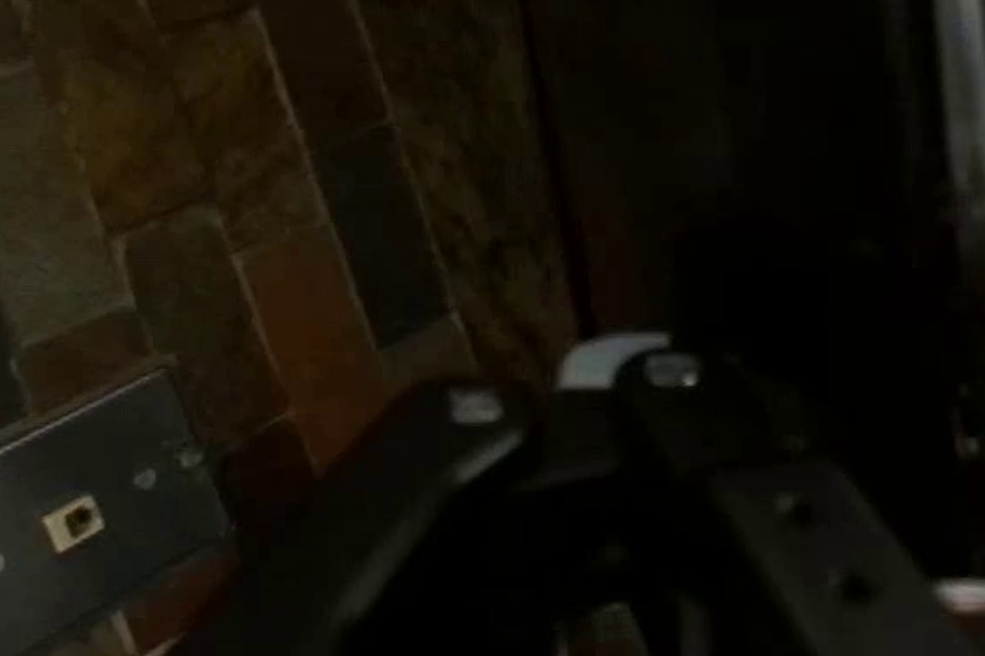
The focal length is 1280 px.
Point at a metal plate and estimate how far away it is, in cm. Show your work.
Location: (7, 576)
Edges: (12, 440), (97, 613)
Apparent size = √((97 − 12)² + (613 − 440)²) = 193 px
Physical size ≈ 7.7 cm
Distance from the camera = focal length × physical size ÷ apparent size = 1280 × 7.7 ÷ 193 = 51.1 cm
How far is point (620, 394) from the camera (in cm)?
12.4
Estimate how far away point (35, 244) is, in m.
0.489
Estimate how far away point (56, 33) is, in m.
0.497
